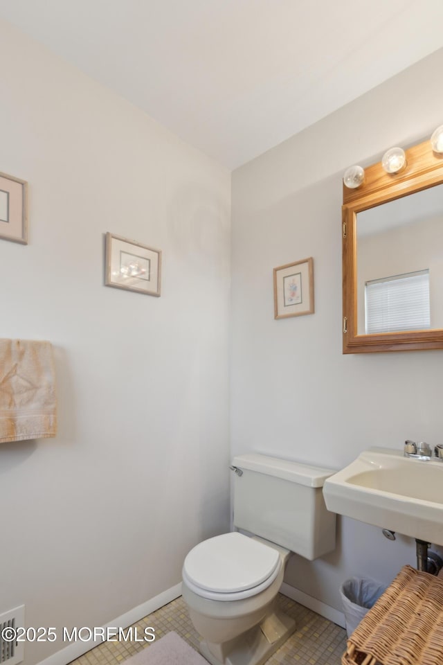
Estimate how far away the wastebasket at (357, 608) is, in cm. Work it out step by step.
Opposite edges: (385, 587), (347, 637)
Real size ≈ 26.5 cm
Size in the image = sqrt((385 - 347)^2 + (637 - 587)^2) = 63 px
Focal length ≈ 350 px
Distance from the camera = focal length * real size / size in the image = 350 * 26.5 / 63 = 147.2 cm
